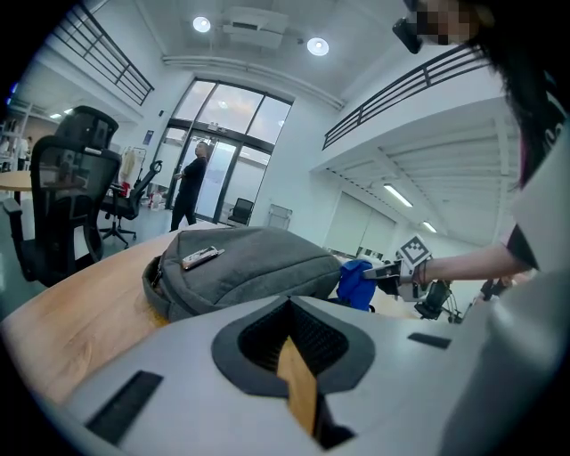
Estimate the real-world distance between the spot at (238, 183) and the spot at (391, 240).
638 cm
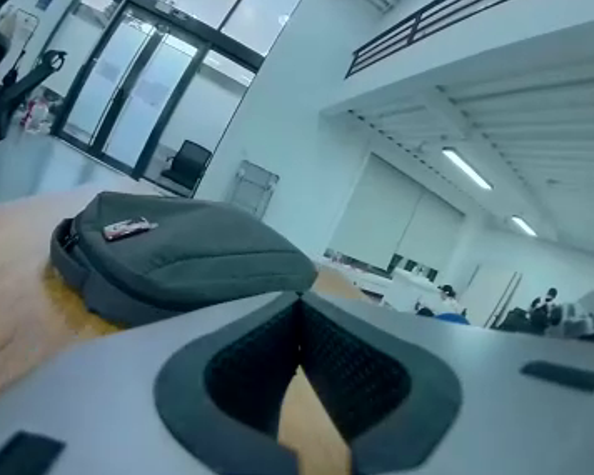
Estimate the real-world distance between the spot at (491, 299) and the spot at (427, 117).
506 cm
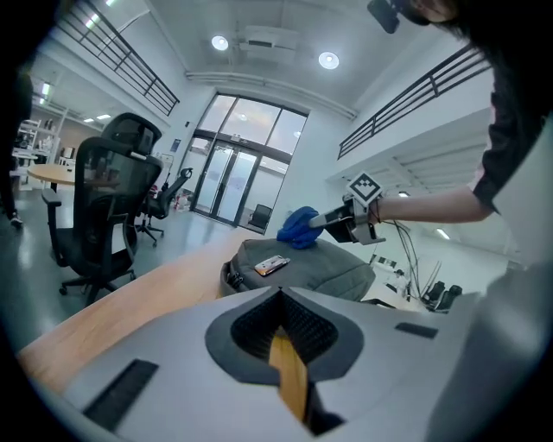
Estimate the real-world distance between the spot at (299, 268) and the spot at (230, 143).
469 cm
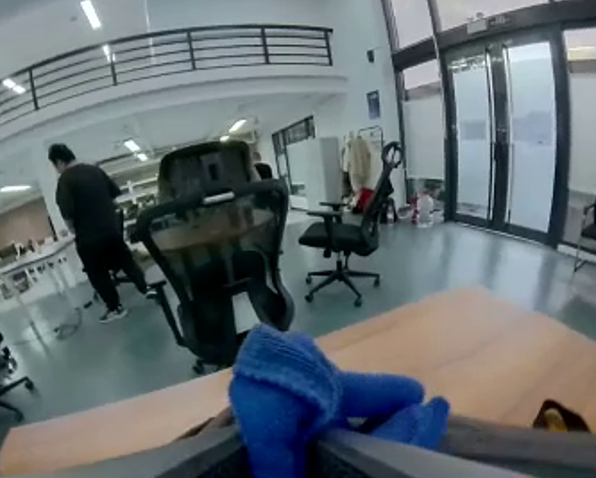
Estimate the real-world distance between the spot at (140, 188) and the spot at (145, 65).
221 cm
